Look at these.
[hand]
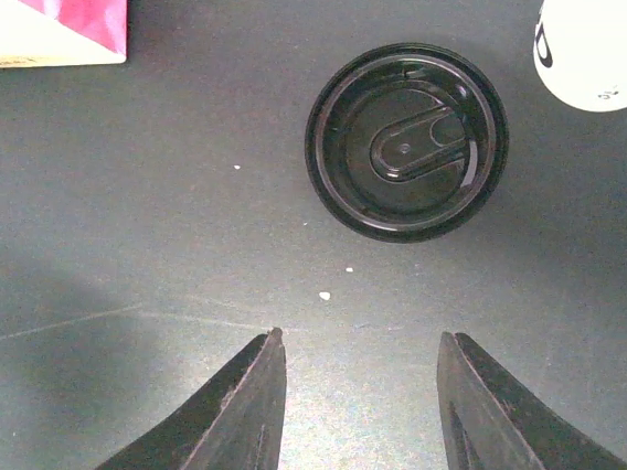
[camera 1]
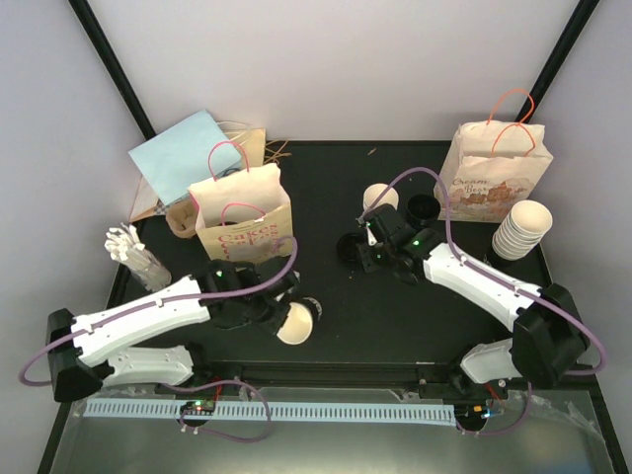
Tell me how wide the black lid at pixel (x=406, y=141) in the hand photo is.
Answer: about 8.8cm
